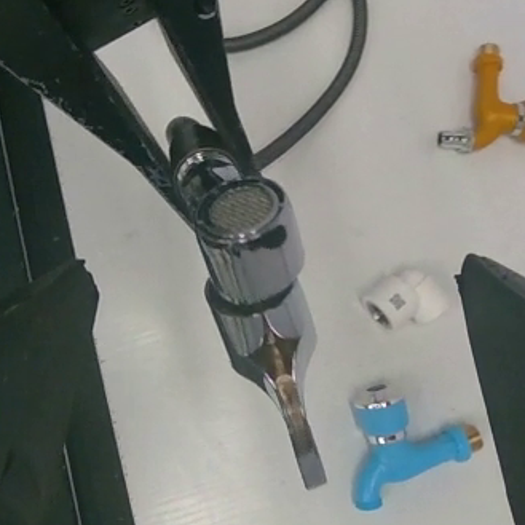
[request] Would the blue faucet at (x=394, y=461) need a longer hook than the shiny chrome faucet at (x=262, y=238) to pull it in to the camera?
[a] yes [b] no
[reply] a
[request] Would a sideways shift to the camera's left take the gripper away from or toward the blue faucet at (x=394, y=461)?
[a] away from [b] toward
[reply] a
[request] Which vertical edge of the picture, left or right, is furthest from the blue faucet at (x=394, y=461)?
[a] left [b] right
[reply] a
